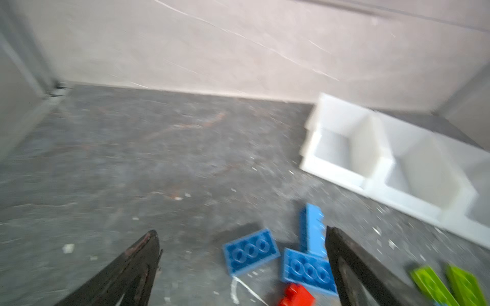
How far must the jaws travel forward to reach the level of the blue brick @ (250, 250)? (in centimeters) Answer: 7.7 cm
Please state the horizontal and vertical adjustment that aligns the gripper's axis with the blue brick @ (250, 250). (in centimeters) Answer: 0.8 cm to the right, 12.2 cm down
